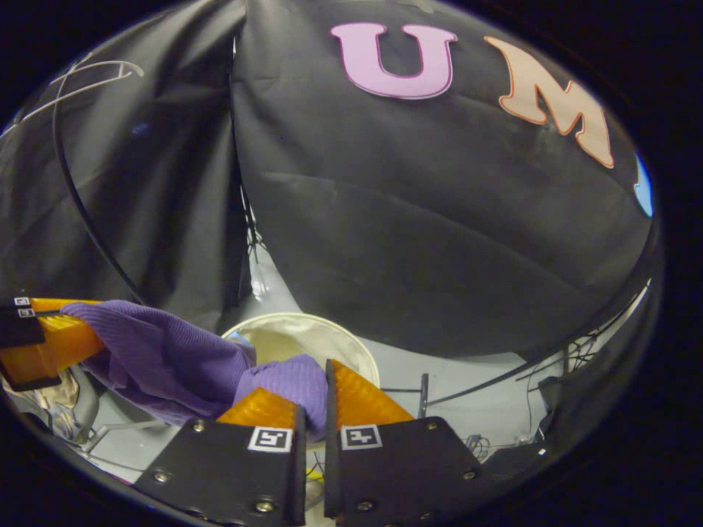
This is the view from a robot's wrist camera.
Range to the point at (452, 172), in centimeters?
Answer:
46
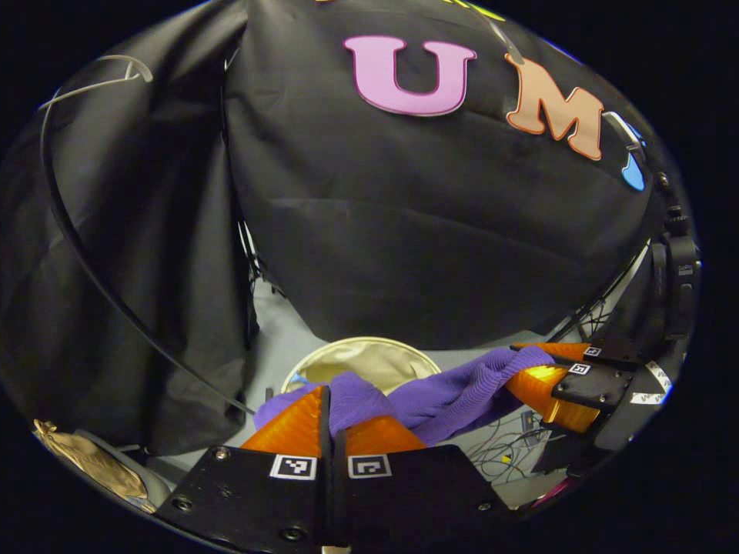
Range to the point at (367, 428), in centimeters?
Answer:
9
